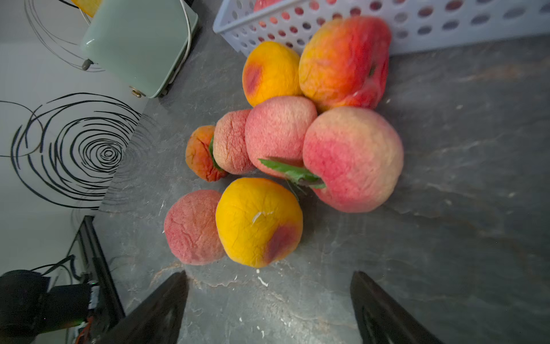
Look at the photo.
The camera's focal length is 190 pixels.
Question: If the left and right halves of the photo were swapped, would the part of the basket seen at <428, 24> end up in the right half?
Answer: no

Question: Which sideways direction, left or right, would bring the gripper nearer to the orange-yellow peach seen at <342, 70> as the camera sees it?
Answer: right

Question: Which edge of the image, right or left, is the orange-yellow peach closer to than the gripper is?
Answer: right

